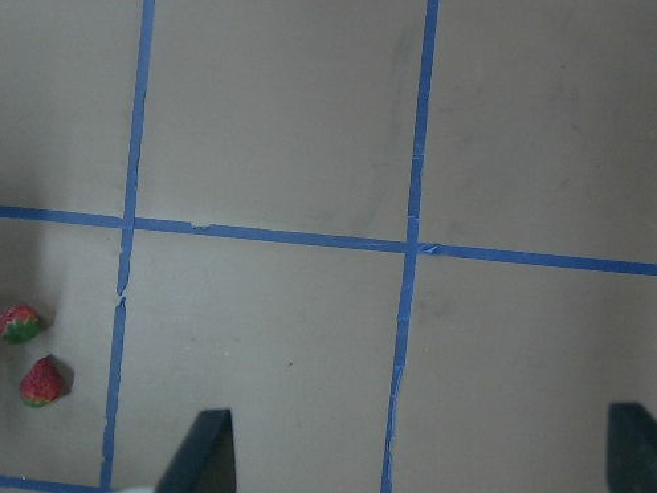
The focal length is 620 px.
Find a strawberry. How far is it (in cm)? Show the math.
Position in the image: (43, 386)
Edges: (32, 368), (49, 402)
Size in pixels = √((49 − 32)² + (402 − 368)²) = 38 px
True size ≈ 3.2 cm
Distance = focal length × true size ÷ size in pixels = 620 × 3.2 ÷ 38 = 52.2 cm
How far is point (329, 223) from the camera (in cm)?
52.6
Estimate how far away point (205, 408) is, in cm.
53.2
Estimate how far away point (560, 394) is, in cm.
52.3
